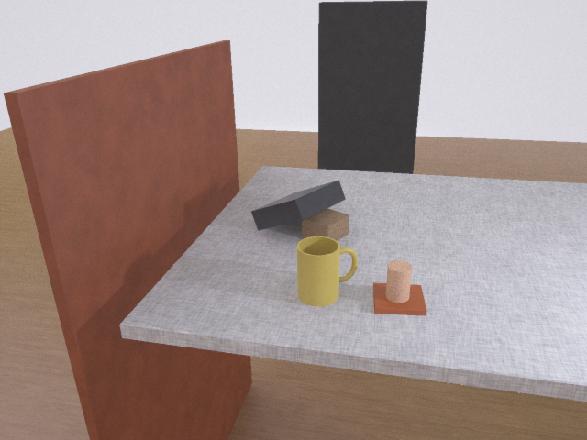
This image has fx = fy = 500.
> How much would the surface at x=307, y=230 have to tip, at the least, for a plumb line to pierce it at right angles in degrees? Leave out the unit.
90
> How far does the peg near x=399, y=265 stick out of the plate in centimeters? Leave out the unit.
5.8
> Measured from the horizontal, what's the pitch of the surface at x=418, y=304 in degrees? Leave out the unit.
0
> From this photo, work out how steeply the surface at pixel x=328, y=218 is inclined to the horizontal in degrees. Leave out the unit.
0
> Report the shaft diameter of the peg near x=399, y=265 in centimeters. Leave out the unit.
3.9
